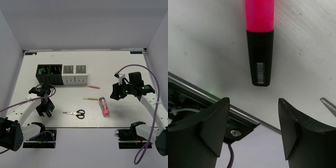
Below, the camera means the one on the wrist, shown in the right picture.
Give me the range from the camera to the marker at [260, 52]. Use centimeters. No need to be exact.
15 cm
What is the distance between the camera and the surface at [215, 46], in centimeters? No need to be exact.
17 cm
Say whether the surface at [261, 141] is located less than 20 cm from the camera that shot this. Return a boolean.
false
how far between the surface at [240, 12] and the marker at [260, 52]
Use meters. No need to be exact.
0.04 m
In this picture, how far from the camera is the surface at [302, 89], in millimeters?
188 mm
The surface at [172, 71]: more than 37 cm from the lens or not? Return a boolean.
false
